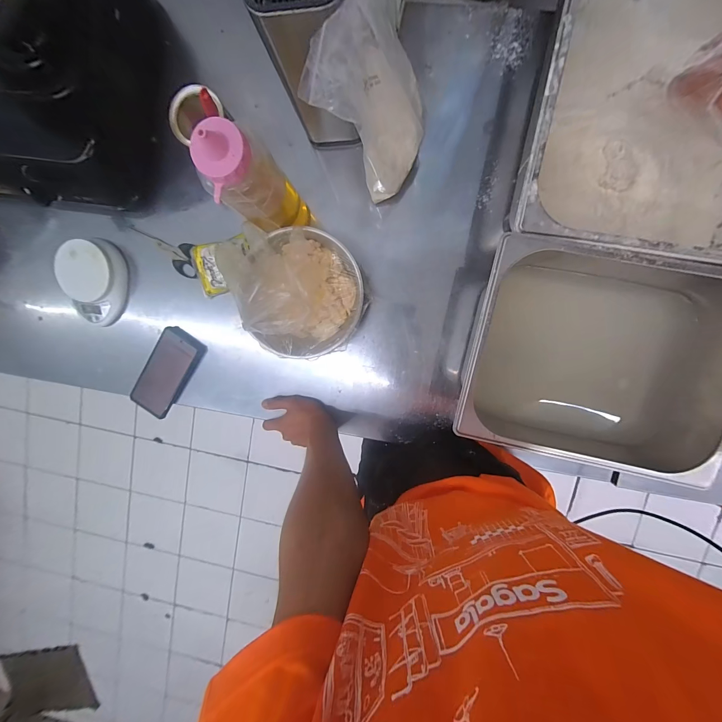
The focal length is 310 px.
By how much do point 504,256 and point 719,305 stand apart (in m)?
0.28

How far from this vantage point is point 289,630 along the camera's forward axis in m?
0.22

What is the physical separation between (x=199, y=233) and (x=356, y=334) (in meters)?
0.35

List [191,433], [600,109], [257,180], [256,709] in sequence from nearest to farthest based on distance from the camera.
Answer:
[256,709]
[257,180]
[600,109]
[191,433]

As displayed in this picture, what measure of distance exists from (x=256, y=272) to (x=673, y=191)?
0.62 meters

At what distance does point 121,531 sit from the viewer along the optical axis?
1610 mm

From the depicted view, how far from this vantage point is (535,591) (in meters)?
0.21

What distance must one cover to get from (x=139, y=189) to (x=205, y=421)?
4.041 feet

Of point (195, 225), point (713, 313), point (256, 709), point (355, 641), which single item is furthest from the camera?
point (195, 225)

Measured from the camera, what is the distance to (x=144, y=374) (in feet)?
1.90

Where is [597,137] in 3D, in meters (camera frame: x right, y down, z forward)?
(0.351, -0.332, 0.463)

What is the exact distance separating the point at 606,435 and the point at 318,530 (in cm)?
42.3

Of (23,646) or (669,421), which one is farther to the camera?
(23,646)

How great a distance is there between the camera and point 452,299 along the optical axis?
65.0cm

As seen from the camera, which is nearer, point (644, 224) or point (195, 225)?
point (644, 224)

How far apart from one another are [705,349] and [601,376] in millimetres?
122

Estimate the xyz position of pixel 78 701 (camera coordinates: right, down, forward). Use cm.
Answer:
(-147.6, 177.7, 162.9)

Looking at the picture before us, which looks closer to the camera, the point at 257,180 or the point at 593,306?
the point at 257,180

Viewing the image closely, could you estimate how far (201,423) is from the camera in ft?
5.04

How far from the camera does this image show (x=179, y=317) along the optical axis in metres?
0.58

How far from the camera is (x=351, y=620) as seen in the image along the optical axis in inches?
9.21

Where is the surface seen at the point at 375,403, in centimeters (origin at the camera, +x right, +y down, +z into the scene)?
(2.6, 7.7, 56.7)

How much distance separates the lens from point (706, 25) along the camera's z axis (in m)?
0.44
